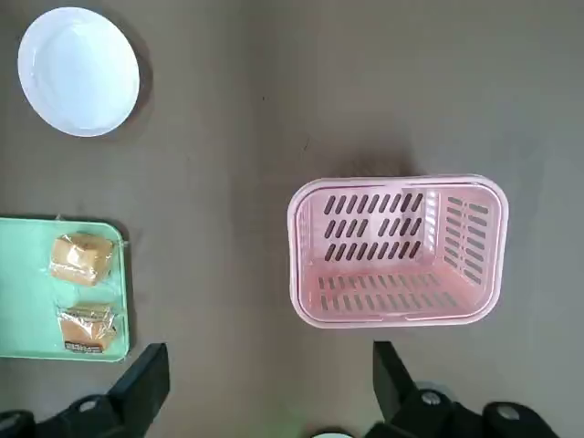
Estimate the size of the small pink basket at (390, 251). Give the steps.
Real size ≈ 27.4 cm
Edge pixels: (290, 254), (503, 249)
Size in the image = √((503 - 290)² + (254 - 249)²) = 213 px
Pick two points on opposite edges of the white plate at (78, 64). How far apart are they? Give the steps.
Real size ≈ 18.5 cm
Edge pixels: (18, 72), (138, 72)
Size in the image = 138 - 18 = 120 px
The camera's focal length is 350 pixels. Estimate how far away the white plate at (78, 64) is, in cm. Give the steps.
Distance from the camera = focal length × real size / size in the image = 350 × 18.5 / 120 = 54.0 cm
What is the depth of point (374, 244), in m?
0.604
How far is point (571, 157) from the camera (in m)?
0.566
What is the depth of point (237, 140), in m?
0.570
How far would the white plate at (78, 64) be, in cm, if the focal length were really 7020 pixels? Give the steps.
Distance from the camera = focal length × real size / size in the image = 7020 × 18.5 / 120 = 1082.2 cm
